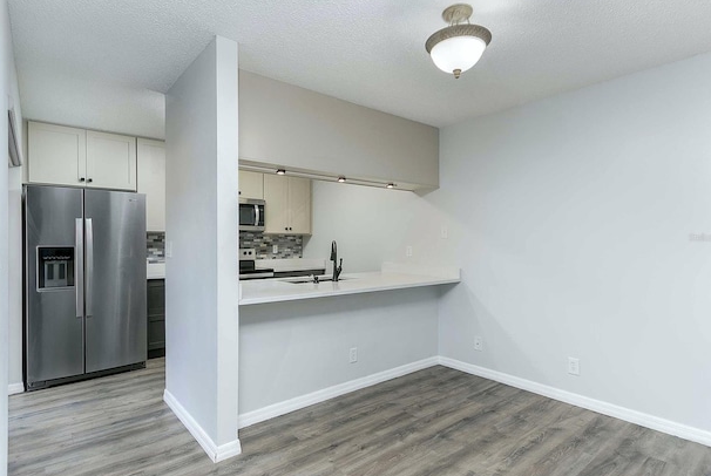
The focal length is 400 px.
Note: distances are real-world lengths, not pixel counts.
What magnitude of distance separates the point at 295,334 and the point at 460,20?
2.31 meters

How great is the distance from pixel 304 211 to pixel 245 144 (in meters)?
3.20

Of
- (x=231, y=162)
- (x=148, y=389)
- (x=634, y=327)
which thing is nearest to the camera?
(x=231, y=162)

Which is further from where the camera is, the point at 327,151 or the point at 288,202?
the point at 288,202

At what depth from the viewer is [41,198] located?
345cm

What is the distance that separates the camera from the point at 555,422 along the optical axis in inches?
109

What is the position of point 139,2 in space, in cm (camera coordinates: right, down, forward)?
(-105, -114, 196)

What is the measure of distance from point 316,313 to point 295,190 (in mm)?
2971

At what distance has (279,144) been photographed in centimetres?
289

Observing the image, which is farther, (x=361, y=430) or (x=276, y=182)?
(x=276, y=182)

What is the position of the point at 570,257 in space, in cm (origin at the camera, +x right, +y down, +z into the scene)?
(166, 15, 313)

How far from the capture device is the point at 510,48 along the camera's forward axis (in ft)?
7.94

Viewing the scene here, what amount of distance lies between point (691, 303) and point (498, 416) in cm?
144

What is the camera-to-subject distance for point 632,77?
280 centimetres

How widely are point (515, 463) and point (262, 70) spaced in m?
2.89

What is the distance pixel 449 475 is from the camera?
2.16 metres

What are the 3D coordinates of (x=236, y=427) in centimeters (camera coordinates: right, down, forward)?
(-71, 113, 241)

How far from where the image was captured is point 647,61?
260cm

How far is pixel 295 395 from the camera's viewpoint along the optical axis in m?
3.03

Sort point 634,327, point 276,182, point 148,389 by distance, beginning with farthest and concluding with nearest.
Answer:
point 276,182, point 148,389, point 634,327

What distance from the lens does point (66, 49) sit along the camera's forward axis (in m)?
2.42

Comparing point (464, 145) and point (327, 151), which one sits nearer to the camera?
point (327, 151)

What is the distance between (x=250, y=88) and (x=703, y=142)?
292cm
